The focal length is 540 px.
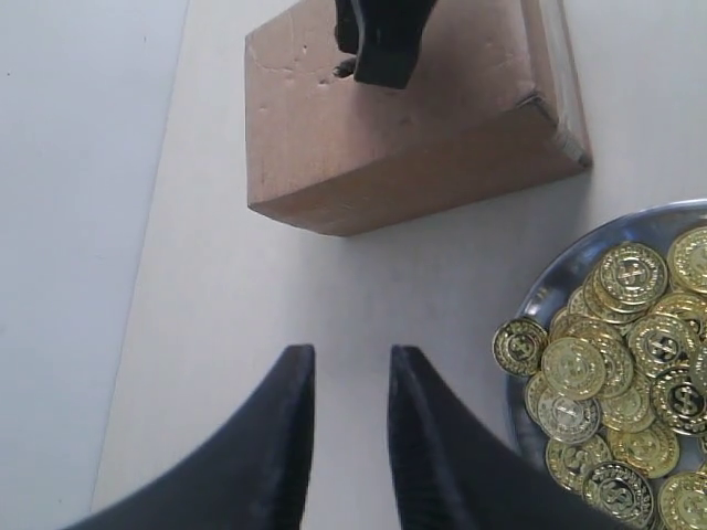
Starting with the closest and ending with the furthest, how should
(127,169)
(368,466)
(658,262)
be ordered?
(658,262) → (368,466) → (127,169)

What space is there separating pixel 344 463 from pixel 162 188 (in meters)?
0.375

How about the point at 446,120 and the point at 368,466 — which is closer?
the point at 446,120

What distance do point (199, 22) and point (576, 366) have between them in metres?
0.550

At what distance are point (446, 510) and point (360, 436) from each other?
0.338 meters

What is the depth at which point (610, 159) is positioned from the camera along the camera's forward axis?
324 millimetres

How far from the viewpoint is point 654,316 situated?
0.291m

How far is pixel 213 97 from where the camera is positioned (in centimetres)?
58.9

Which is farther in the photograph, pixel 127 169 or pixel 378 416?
pixel 127 169

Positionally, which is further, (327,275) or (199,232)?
(199,232)

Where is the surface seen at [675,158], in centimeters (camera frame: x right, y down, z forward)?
(17.8, -4.5, 30.2)

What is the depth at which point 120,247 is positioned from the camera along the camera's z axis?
0.604m

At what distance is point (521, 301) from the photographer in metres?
0.341

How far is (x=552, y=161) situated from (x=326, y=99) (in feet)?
0.448

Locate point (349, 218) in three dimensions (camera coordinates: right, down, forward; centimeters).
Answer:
(-0.1, -1.6, 38.3)

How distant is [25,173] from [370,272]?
0.353m

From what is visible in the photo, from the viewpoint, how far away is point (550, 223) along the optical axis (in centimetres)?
33.8

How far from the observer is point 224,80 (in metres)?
0.582

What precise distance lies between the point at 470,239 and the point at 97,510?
1.646ft

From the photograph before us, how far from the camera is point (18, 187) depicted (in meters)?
0.519

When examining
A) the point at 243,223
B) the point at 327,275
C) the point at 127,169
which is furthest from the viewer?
the point at 127,169

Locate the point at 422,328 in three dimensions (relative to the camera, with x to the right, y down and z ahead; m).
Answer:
(0.050, 0.062, 0.380)

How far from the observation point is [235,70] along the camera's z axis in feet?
1.878
